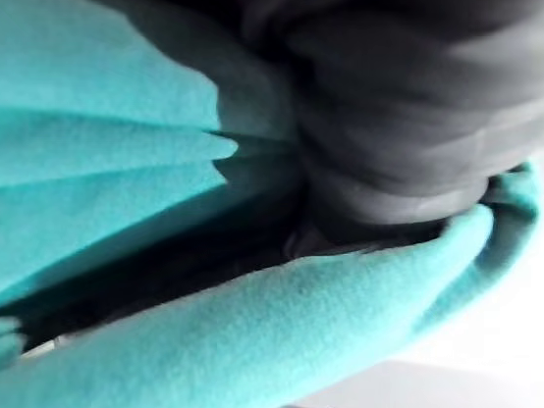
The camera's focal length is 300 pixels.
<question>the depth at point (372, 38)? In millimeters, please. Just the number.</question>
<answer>69</answer>
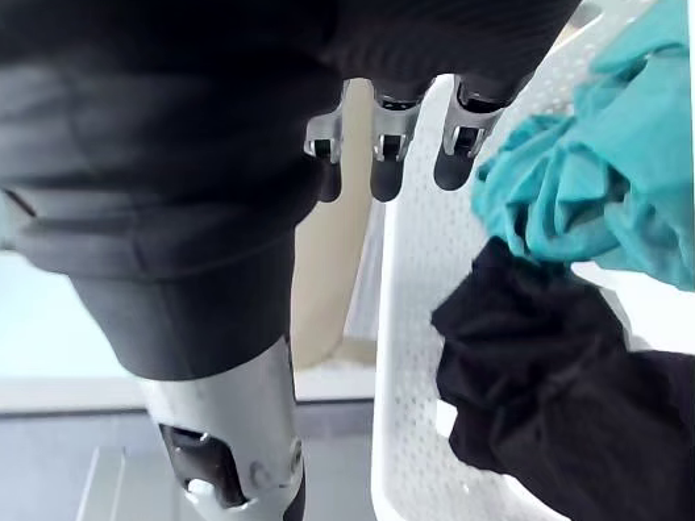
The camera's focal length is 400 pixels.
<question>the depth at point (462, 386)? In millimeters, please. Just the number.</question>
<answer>343</answer>
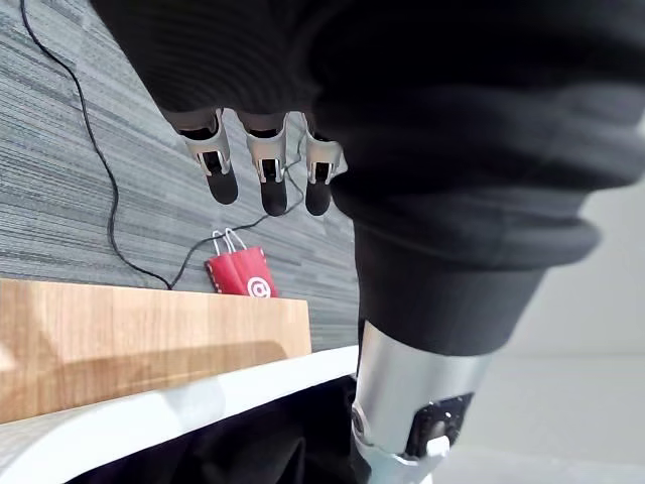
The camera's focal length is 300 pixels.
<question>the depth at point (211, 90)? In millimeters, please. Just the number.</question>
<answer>77</answer>
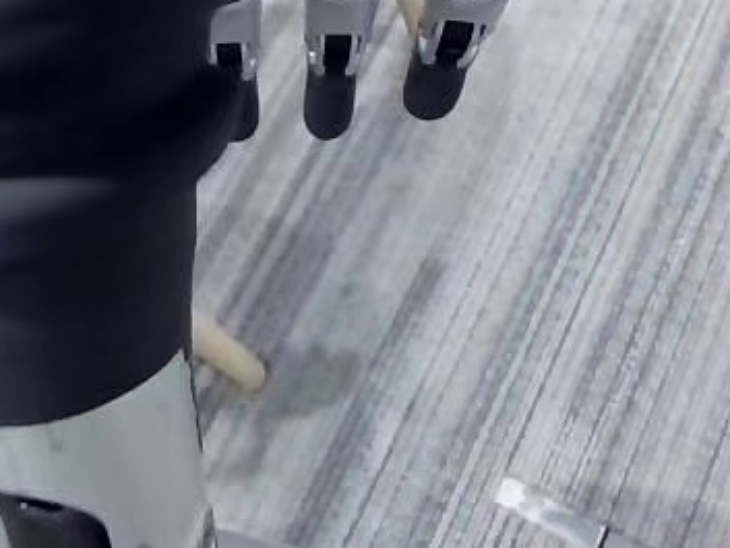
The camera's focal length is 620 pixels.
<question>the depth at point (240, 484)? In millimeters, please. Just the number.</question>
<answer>479</answer>
